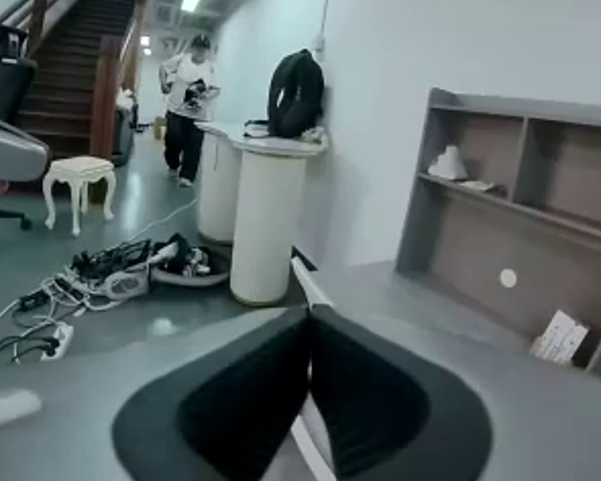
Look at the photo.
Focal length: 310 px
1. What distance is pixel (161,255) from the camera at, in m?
Looks like 1.446 m.
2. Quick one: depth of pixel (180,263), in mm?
1447 mm.
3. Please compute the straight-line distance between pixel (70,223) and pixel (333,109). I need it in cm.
Around 184.9 cm, point to point.
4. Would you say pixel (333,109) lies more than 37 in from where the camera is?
Yes.
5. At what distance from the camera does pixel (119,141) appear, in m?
It's 3.096 m away.
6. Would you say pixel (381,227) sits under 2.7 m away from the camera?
Yes.
